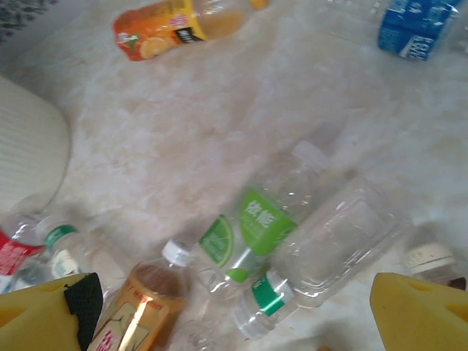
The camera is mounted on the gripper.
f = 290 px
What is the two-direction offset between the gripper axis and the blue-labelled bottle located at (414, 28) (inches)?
5.9 inches to the right, then 3.2 inches up

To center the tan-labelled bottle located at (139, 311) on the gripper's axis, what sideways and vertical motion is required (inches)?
3.5 inches to the left, then 6.0 inches down

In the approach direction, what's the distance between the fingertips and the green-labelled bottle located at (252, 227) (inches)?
5.3 inches

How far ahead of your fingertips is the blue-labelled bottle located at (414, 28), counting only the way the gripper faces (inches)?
7.8 inches

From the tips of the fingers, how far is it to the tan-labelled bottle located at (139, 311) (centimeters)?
21.2 centimeters

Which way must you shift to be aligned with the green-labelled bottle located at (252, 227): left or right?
Right

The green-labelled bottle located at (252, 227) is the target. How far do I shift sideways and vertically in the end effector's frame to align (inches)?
0.6 inches to the right, then 2.8 inches down

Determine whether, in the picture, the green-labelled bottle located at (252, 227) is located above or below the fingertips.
Above

